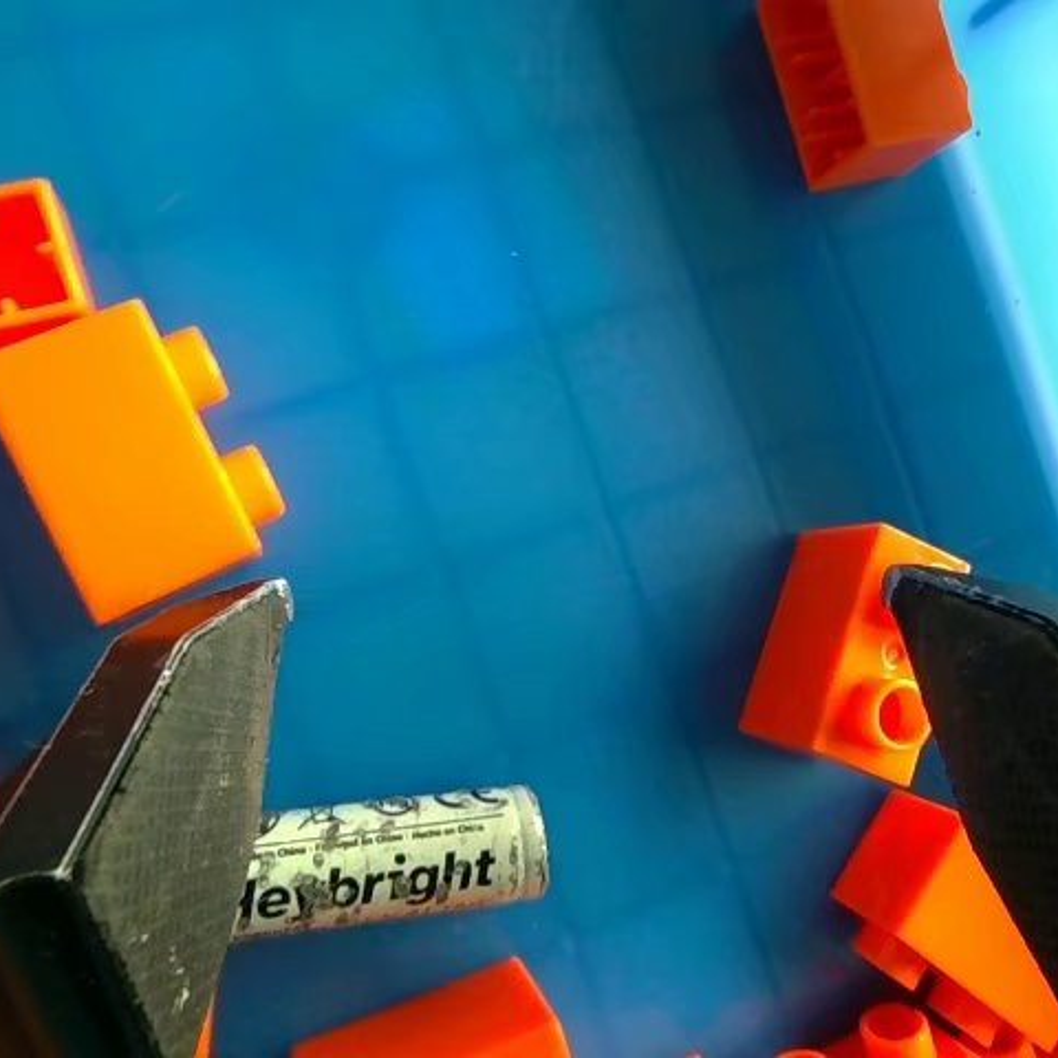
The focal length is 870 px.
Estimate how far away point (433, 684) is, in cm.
12.7
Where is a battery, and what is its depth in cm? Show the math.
Position in the image: (395, 854)
Edge pixels: (378, 801), (393, 917)
Apparent size = √((393 − 378)² + (917 − 801)²) = 117 px
Real size ≈ 1.5 cm
Distance = focal length × real size / apparent size = 870 × 1.5 / 117 = 11.2 cm
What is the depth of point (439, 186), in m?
0.13
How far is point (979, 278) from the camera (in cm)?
14.5
